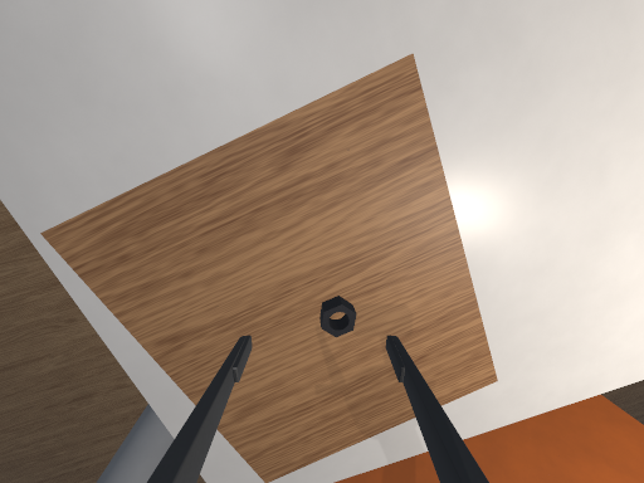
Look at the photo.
1. Say which is nearer to the lens: the surface at column 264, row 58 or the surface at column 447, row 277.
surface at column 264, row 58
2. Which of the two, the surface at column 82, row 443 or the nut near column 341, row 322, is further from the camera?
surface at column 82, row 443
3. Quick one: depth of the surface at column 588, row 224 (mm)? Digits only.
232
4. Is it the surface at column 625, row 193 or the surface at column 447, row 1 that's farther from the camera?
surface at column 625, row 193
5. please estimate depth for the surface at column 418, row 223
Answer in mm. Digits only.
211
